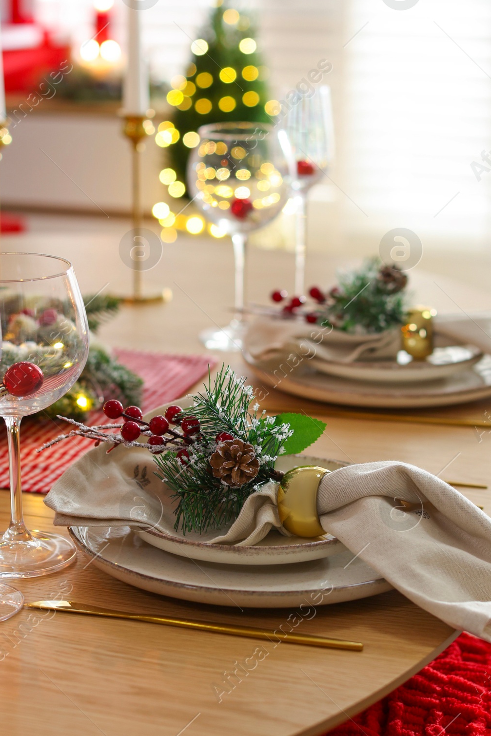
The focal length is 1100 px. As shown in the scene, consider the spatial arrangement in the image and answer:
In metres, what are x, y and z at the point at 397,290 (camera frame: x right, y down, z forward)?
(0.17, -0.09, 1.25)

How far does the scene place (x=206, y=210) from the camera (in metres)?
1.37

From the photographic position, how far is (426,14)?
3.44m

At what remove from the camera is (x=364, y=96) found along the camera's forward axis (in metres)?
3.59

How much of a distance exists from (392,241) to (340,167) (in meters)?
0.30

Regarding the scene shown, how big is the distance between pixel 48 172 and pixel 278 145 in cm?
260

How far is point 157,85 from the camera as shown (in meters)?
3.77

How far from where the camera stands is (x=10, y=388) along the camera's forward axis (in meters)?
0.80

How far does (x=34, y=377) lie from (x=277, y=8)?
10.4 ft

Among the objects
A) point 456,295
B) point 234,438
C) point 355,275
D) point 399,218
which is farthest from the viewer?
point 399,218

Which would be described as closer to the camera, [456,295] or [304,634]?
[304,634]

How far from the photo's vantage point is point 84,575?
2.71ft

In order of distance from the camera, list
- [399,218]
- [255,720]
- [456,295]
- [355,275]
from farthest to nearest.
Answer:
[399,218] → [456,295] → [355,275] → [255,720]

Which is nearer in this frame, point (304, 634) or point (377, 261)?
point (304, 634)

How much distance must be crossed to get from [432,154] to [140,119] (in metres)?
2.15

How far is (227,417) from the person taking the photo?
84 cm

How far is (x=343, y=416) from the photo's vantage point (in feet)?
3.86

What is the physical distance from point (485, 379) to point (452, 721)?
16.1 inches

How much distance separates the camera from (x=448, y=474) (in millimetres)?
1020

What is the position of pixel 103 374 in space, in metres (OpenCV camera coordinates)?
(-0.15, 0.01, 1.16)

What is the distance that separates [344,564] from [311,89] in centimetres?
83

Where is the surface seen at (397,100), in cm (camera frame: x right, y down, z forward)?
(49, -86, 355)

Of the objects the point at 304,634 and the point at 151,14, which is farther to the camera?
the point at 151,14
